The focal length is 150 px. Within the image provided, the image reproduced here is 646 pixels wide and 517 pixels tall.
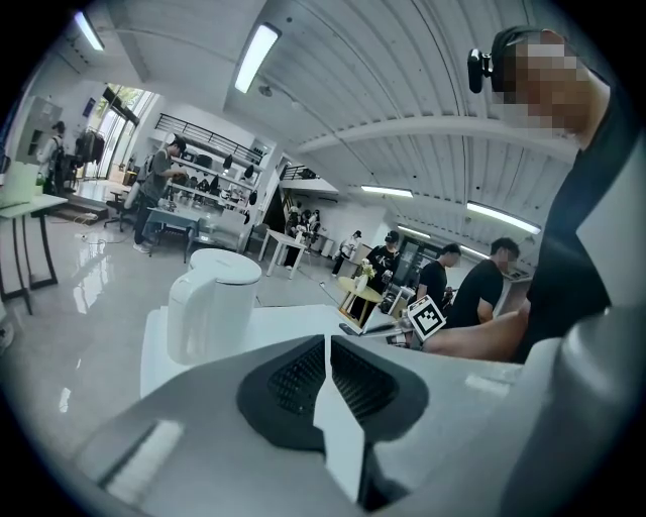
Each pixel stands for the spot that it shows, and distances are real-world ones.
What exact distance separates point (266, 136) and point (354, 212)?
312.6 centimetres

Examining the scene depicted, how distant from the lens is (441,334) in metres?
0.28

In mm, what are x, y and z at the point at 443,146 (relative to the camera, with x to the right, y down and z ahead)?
(1577, -1489, 1434)

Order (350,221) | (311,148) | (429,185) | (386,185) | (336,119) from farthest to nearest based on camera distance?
(350,221) → (386,185) → (311,148) → (429,185) → (336,119)

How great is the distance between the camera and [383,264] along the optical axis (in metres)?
1.82

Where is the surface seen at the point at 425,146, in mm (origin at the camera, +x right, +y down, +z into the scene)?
(1424, -1586, 1627)

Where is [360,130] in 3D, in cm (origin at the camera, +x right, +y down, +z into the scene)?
(52.5, -185.1, 178.1)

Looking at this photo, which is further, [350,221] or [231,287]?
[350,221]

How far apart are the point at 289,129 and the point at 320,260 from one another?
12.118 feet

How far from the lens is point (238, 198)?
489.6cm

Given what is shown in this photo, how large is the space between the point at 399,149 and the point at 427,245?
3.35m

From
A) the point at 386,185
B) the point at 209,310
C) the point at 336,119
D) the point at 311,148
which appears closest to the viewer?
the point at 209,310

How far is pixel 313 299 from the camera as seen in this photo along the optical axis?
2624 mm

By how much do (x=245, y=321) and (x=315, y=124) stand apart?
312.4 cm

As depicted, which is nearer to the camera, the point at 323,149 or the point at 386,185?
the point at 323,149

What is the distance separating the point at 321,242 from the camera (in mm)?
5047

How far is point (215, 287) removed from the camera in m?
0.19

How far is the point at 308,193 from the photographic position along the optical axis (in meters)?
5.42

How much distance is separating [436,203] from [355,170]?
196.1 cm

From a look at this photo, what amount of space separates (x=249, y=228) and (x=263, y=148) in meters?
7.55

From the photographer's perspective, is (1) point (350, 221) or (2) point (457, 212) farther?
(1) point (350, 221)

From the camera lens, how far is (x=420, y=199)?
2944 millimetres

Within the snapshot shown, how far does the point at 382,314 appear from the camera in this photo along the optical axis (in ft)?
10.38
